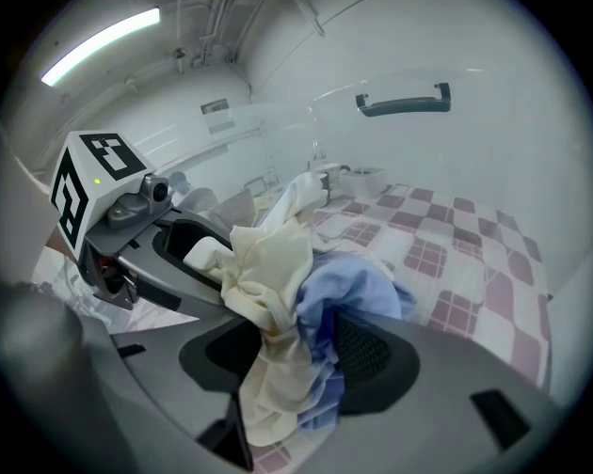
[request] Depth to point column 296, row 229, please. Answer in centimetres. Just the number.
[reply] 9.5
[request] which is deeper point column 369, row 194 or point column 291, row 241
[reply] point column 369, row 194
[request] For this image, determine the depth of point column 354, row 201. Answer in centimetres. Just the number.
[reply] 41.0
[request] In this picture, how far from the camera is point column 368, row 202 (centimetres)? Just the number.
[reply] 38.4
